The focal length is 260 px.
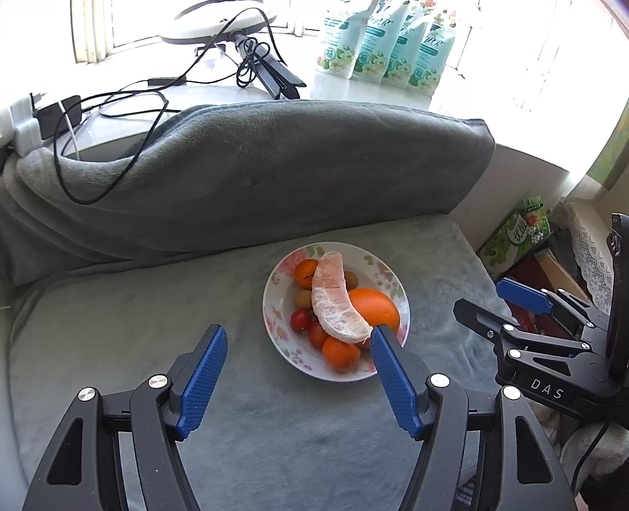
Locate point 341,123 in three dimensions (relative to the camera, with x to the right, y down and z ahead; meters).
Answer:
(0.030, -0.142, 0.262)

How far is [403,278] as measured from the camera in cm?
38.4

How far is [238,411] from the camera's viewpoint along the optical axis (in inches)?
9.54

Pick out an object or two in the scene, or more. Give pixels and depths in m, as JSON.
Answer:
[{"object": "grey blanket", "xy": [132, 317], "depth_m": 0.274}, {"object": "peeled pomelo segment", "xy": [336, 296], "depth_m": 0.275}, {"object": "flowered bowl", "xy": [394, 285], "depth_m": 0.341}]

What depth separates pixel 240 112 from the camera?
22.0 centimetres

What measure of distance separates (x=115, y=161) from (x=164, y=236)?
12.7 centimetres

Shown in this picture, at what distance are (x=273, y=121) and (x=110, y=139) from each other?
16.8 cm

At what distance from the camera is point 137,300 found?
0.948 ft

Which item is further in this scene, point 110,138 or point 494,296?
point 494,296

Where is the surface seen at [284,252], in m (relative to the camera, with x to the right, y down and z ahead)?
(-0.042, -0.004, 0.374)

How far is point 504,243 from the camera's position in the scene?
683mm

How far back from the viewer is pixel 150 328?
0.897ft

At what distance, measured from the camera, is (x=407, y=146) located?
31.4 cm

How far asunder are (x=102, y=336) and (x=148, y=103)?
0.984 ft

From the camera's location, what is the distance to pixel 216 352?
9.6cm

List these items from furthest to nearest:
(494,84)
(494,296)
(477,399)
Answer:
(494,84) > (494,296) > (477,399)

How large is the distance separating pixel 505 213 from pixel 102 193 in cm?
91.0

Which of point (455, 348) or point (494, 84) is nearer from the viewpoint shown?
point (455, 348)
